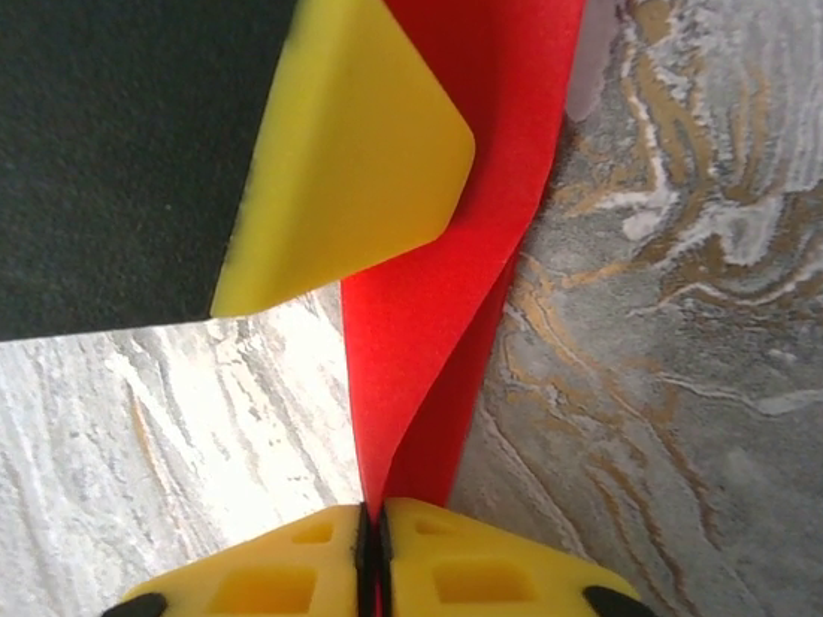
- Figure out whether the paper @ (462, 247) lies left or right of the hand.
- For the paper @ (462, 247), it's right.
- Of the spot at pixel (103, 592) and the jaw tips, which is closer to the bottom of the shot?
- The spot at pixel (103, 592) is closer to the bottom edge than the jaw tips.
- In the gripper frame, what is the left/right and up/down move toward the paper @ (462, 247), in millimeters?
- Go 13 millimeters to the right and 43 millimeters up.
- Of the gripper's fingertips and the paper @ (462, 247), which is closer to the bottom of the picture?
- The gripper's fingertips are closer to the bottom edge than the paper @ (462, 247).
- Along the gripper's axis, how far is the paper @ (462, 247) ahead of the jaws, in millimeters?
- 12 millimeters ahead.
